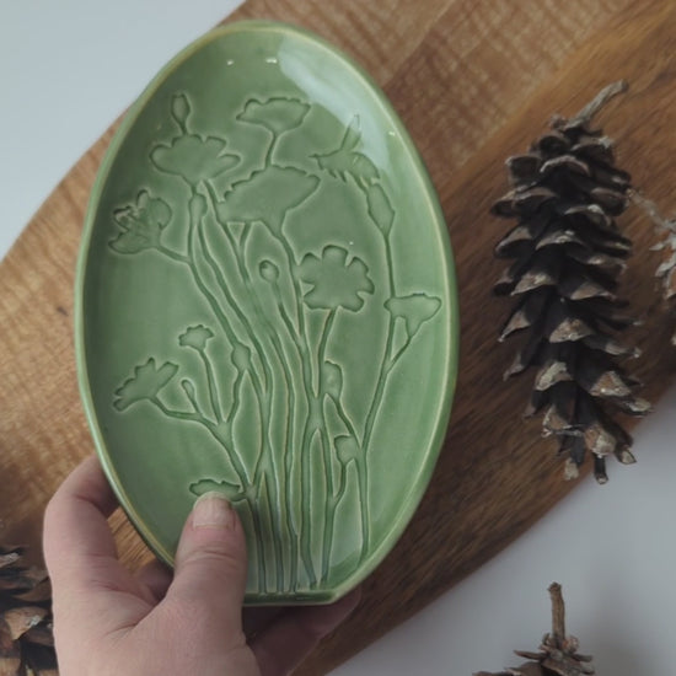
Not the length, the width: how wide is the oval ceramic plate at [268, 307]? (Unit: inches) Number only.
5.2
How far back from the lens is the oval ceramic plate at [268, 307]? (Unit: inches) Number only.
17.1
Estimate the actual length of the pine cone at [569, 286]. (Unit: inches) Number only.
4.7
